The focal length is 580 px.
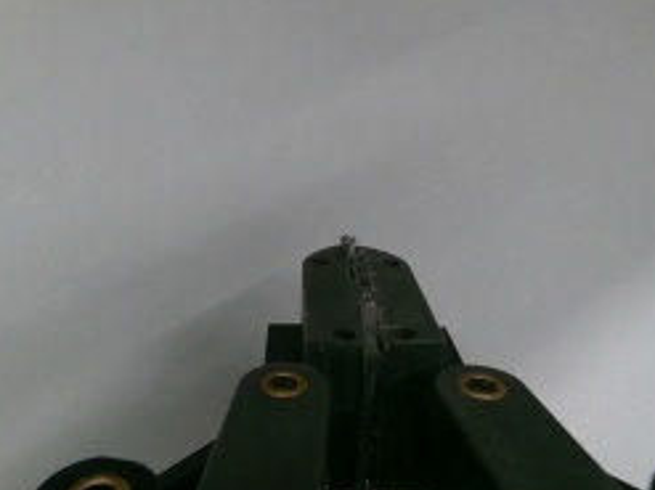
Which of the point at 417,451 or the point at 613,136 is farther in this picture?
the point at 613,136

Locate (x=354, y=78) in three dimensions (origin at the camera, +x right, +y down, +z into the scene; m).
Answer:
(0.008, -0.050, 0.175)

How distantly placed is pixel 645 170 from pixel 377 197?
8.4 cm

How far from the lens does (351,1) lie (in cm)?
18.9

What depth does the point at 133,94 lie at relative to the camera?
16.0cm

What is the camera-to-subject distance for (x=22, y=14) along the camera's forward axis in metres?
0.166

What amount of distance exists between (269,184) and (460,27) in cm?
8.8

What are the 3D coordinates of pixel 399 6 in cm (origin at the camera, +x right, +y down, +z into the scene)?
(2.3, -7.8, 19.2)

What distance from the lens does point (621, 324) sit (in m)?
0.150

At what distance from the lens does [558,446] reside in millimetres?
63

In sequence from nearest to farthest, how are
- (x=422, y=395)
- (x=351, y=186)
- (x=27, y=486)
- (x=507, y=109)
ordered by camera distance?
(x=422, y=395) < (x=27, y=486) < (x=351, y=186) < (x=507, y=109)

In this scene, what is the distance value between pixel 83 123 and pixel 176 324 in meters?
0.063

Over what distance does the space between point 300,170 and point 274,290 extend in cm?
3.6

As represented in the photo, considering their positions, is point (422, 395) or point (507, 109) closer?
point (422, 395)

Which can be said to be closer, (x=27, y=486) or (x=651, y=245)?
(x=27, y=486)

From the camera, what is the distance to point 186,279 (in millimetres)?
138

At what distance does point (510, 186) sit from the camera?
16.5cm

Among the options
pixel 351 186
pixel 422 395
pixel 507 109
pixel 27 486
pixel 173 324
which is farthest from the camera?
pixel 507 109

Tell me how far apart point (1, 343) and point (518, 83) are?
16.2 centimetres

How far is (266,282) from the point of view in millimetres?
141

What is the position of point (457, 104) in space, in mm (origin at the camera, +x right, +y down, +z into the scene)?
(39, -42, 176)

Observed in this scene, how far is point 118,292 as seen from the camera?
0.133 m
